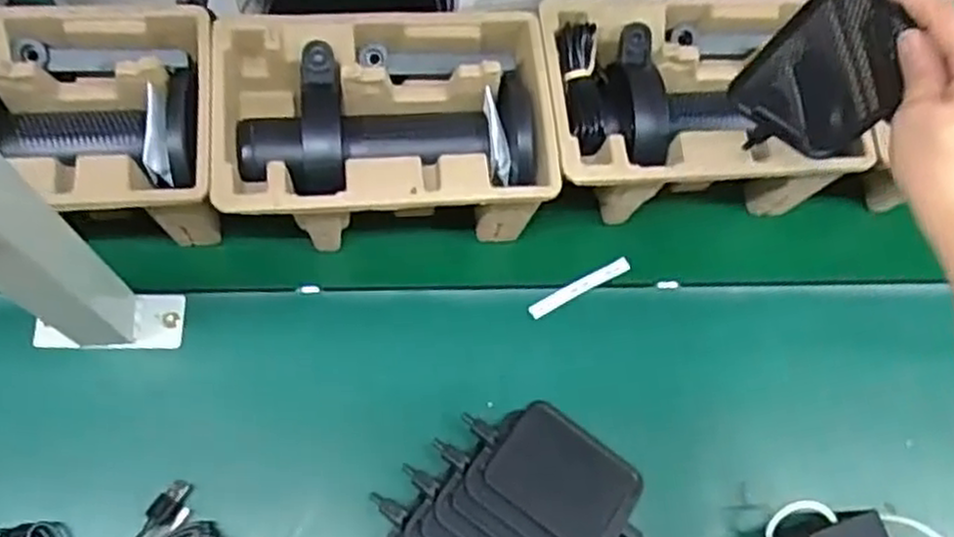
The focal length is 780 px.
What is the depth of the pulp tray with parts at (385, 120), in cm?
54.7
